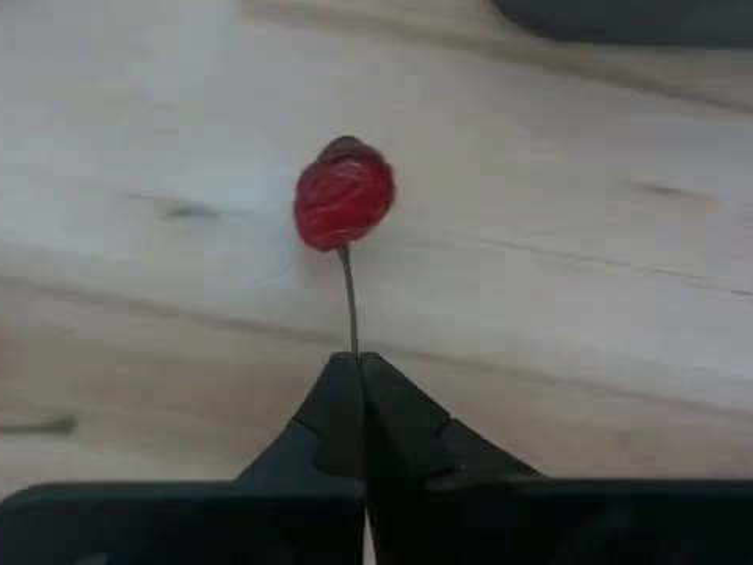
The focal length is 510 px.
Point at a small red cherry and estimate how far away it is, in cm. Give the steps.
Location: (342, 195)
Edge pixels: (300, 237), (381, 156)
Span in the image = √((381 - 300)² + (237 - 156)²) = 115 px
Physical span ≈ 2.3 cm
Distance = focal length × physical span / span in the image = 510 × 2.3 / 115 = 10.2 cm
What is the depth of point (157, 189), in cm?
12.3
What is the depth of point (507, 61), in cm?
12.9
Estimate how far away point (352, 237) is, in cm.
10.8
